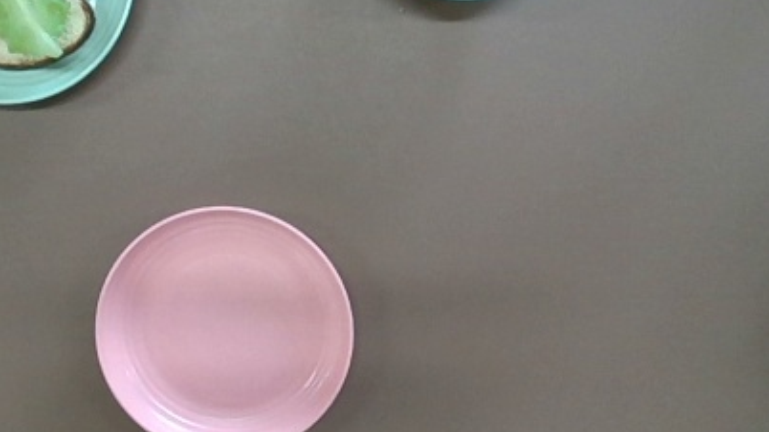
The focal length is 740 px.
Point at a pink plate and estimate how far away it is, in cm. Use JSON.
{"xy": [224, 327], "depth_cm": 59.3}
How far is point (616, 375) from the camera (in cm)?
59.4
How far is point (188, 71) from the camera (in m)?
0.568
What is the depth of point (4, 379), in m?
0.601
